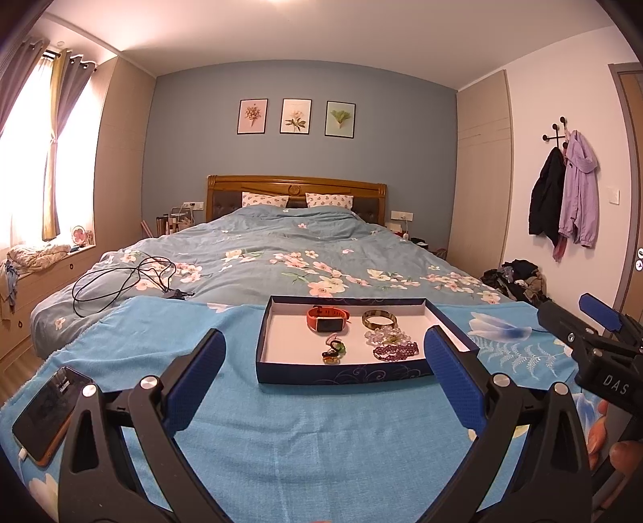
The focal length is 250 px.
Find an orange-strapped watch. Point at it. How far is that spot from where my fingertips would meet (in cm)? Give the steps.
Where the fingertips would meet: at (323, 323), depth ≈ 13.1 cm
Orange-strapped watch: at (322, 318), depth ≈ 36.7 cm
Ahead = object depth - fingertip depth = 36.7 - 13.1 = 23.6 cm
Right of the fingertips ≈ -0.3 cm
Down from the fingertips ≈ 5.5 cm
Distance = √(ahead² + right² + down²) = √(23.6² + (-0.3)² + 5.5²) = 24.2 cm
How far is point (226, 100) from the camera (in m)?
2.055
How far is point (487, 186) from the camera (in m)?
1.895
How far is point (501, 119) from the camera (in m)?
1.537
